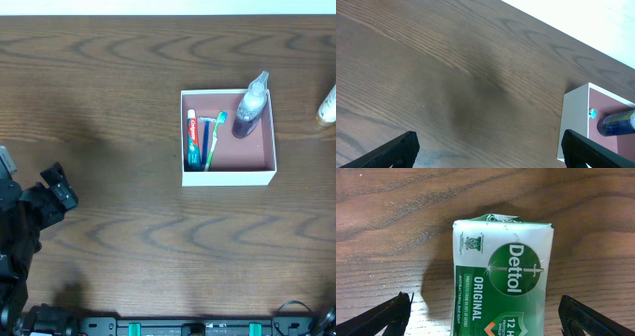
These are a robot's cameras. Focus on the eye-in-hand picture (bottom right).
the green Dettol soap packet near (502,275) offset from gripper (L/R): right 1.0 cm
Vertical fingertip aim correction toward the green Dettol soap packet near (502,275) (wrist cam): up
